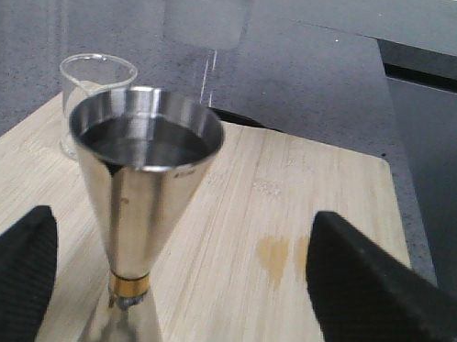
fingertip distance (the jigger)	1.9 inches
